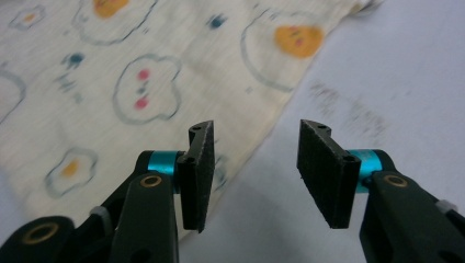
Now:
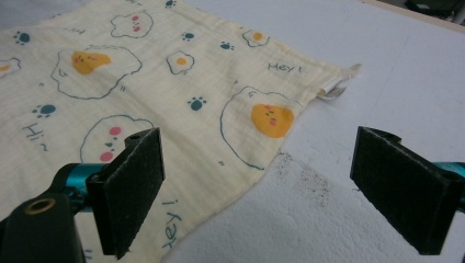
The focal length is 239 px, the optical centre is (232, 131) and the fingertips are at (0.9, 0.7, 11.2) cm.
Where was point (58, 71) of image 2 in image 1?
[80, 17]
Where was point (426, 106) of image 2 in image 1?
out of view
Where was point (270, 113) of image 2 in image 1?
[295, 34]
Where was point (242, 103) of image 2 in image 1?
[264, 27]
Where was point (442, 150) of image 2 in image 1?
out of view
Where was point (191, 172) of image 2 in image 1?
[222, 103]
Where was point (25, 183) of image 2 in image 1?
[66, 133]
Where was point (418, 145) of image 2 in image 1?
out of view
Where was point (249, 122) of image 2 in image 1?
[272, 45]
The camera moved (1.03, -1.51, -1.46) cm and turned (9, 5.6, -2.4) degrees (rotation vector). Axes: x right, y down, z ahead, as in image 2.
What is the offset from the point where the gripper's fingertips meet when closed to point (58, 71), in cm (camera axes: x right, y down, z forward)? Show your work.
Match in image 1: (80, 17)
Lens distortion: small
With the camera's turn undone = (80, 17) rotated by (-9, -5.6, 2.4) degrees = (61, 48)
Parallax in y = 48 - 71 = -23 px
Pixels from centre = 48 - 131 = -83 px
Depth = (focal length * move down - pixels from centre * move ahead) / parallax = (239 * (-1.51) - (-83) * (-1.46)) / (-23) = (-360.89 - 121.18) / (-23) = -482.07 / (-23) = 21.0 cm
Right of the camera = (x - centre x) * depth / focal length = (58 - 232) * 21.0 / 239 = -15.3 cm
Down from the camera = (y - centre y) * depth / focal length = (71 - 131) * 21.0 / 239 = -5.3 cm
From the fingertips = (right, down, depth) - fingertips = (-15.3, -5.3, 21.0) - (0.9, 0.7, 11.2) = (-16.2, -6.0, 9.8) cm
Between the fingers? no
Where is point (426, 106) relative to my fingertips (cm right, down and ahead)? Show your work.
Match in image 1: out of view, so can't triangulate
Depth by eye ~ 20.7 cm
Right of the camera ~ 17.0 cm
Down from the camera ~ -2.1 cm
From the fingertips = (right, down, depth) - fingertips = (17.0, -2.1, 20.7) - (0.9, 0.7, 11.2) = (16.1, -2.8, 9.5) cm
Between the fingers? no
